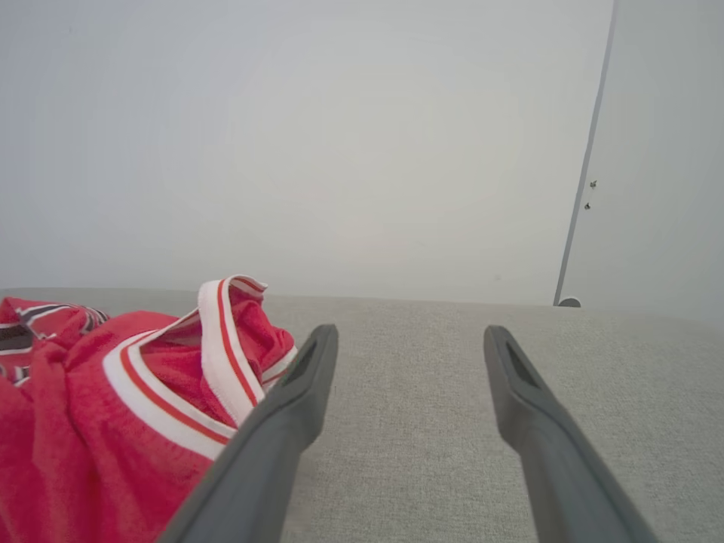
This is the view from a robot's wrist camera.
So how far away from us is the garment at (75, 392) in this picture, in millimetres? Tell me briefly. I'd estimate 175 mm.
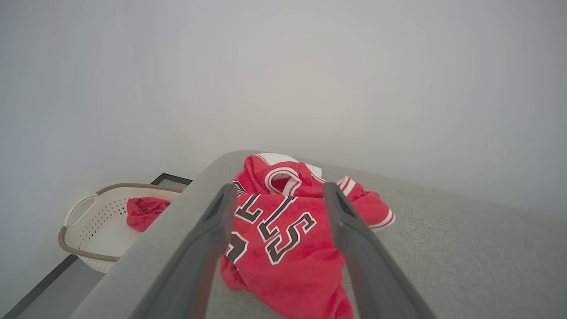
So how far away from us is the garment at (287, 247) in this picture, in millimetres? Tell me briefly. I'd estimate 231 mm.
